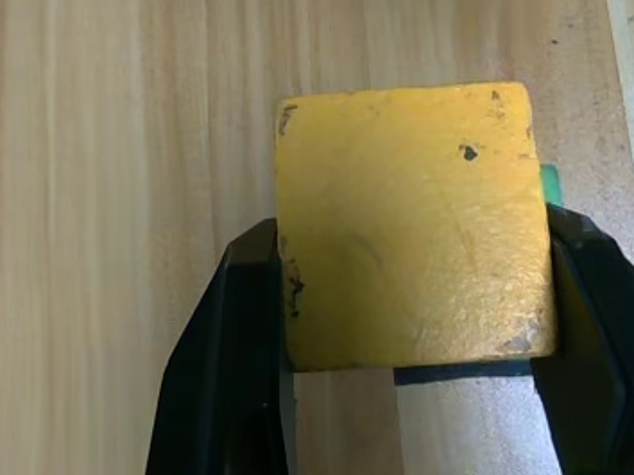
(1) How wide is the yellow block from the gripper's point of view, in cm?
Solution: About 3.8 cm across.
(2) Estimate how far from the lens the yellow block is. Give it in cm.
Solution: Somewhere near 10.2 cm.
